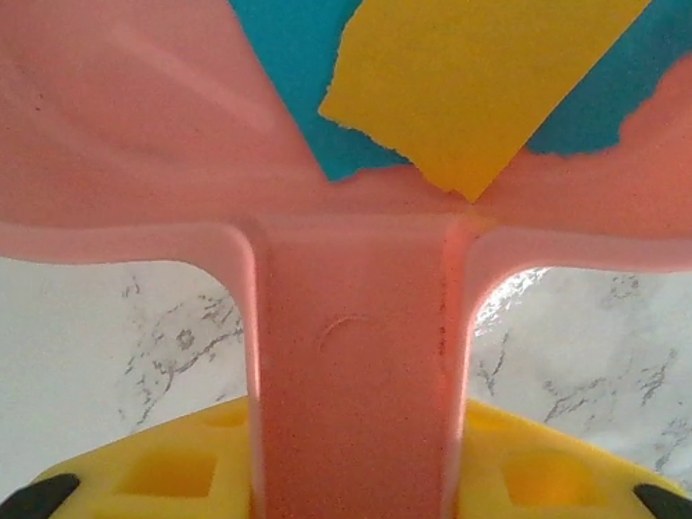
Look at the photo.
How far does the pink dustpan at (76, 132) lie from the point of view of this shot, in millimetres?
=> About 86 mm.
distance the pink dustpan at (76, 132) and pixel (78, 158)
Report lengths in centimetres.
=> roughly 0.5 cm
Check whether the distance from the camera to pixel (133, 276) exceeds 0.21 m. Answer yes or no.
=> No.
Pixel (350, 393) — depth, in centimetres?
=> Close to 6.7 cm.
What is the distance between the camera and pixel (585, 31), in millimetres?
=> I'd estimate 79 mm.
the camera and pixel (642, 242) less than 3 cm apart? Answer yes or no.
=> No.
